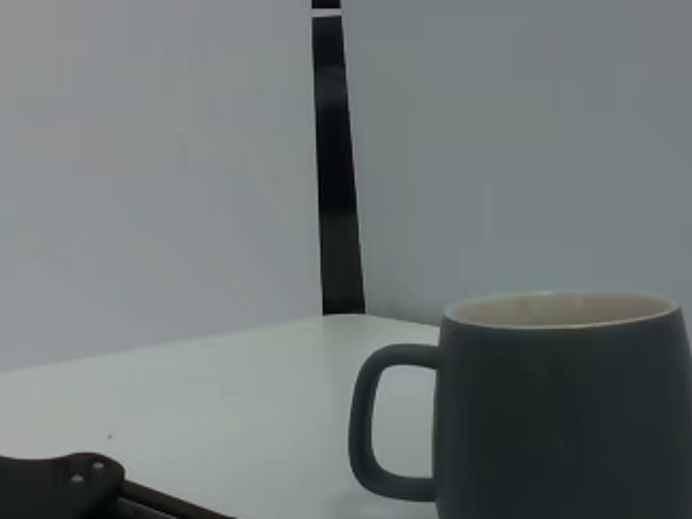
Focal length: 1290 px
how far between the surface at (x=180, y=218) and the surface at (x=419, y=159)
0.175 m
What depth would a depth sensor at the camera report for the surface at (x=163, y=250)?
0.900 m
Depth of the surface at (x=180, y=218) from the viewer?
0.907 m
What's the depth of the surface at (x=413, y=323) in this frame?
0.942 m
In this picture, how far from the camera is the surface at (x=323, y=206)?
0.987 m
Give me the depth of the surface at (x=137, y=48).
0.879 m
